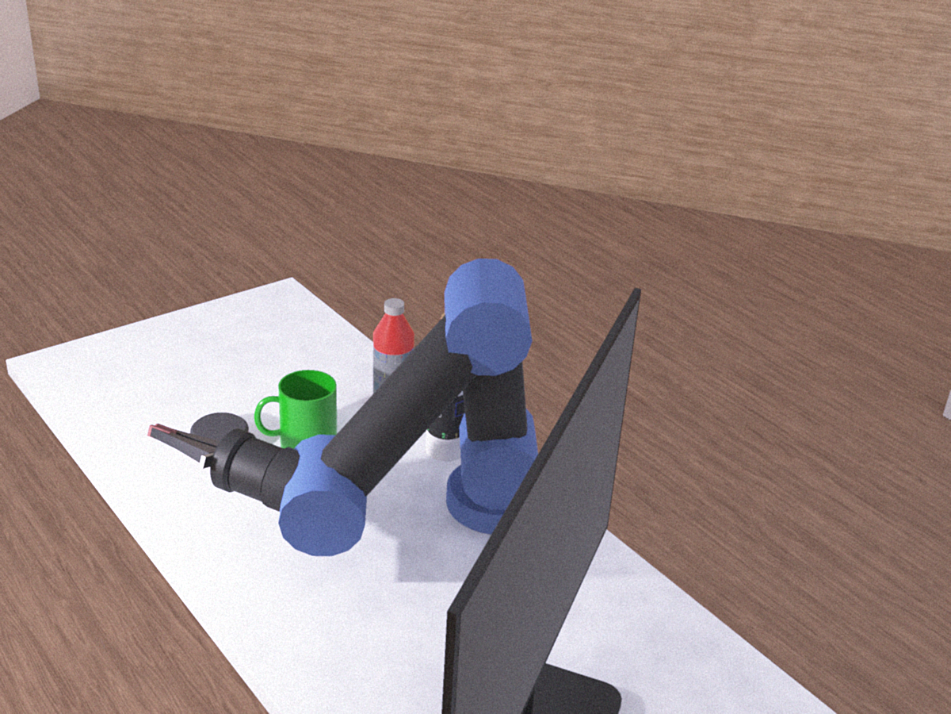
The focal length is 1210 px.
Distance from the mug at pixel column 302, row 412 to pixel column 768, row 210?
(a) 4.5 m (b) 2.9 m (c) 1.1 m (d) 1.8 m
(b)
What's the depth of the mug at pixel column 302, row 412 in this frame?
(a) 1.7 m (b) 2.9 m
(a)
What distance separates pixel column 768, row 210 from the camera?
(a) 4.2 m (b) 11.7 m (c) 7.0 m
(a)
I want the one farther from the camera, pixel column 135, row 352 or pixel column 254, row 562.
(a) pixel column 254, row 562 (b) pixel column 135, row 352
(b)
